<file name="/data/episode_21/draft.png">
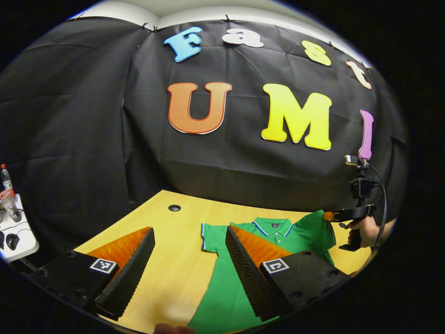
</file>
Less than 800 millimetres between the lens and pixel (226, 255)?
Yes

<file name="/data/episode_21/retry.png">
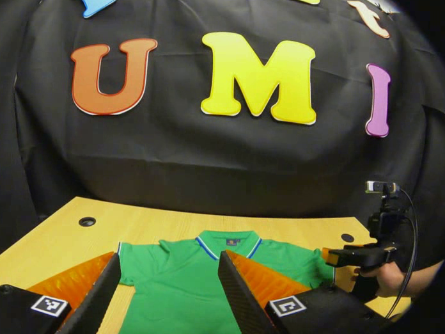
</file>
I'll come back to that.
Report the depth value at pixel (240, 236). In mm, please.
~519 millimetres

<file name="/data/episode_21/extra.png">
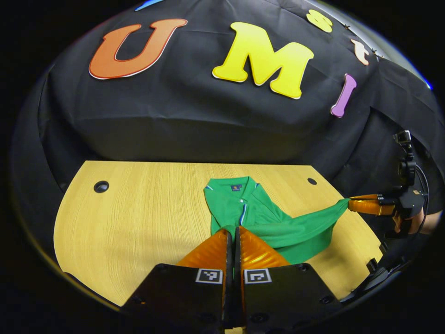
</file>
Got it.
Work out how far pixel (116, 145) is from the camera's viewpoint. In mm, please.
~408 millimetres

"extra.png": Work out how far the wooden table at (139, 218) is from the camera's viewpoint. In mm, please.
~302 millimetres

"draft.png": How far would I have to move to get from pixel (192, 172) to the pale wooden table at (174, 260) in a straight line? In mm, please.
~444 millimetres

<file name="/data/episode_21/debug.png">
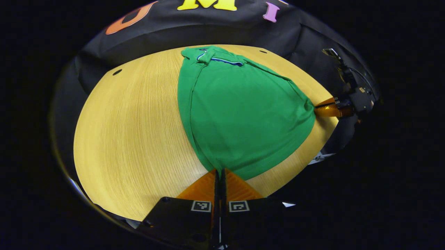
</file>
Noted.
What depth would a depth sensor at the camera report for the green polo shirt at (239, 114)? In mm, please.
~180 millimetres

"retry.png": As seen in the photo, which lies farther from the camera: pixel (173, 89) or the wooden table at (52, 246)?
Pixel (173, 89)

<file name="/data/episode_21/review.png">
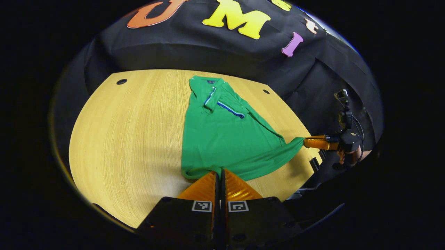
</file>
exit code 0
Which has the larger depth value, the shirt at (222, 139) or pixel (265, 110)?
Pixel (265, 110)

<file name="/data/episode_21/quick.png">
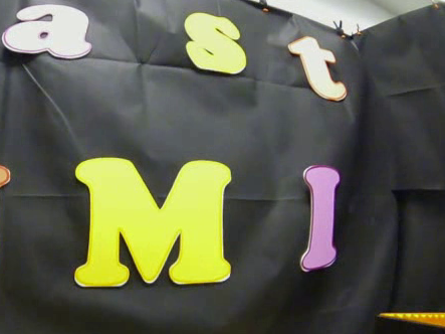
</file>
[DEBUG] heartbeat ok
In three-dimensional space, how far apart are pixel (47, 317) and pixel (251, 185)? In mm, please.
~555 millimetres

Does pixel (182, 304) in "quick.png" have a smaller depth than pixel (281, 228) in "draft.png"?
No

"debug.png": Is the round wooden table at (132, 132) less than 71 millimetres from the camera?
No

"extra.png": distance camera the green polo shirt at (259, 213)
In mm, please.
~377 millimetres

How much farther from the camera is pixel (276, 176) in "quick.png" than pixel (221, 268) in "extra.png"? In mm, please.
726 millimetres

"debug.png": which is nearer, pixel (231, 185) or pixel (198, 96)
Pixel (231, 185)

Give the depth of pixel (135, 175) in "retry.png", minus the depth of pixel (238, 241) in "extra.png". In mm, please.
474 millimetres

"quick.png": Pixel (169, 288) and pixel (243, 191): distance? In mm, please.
~296 millimetres

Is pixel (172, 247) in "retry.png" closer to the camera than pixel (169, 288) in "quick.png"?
Yes

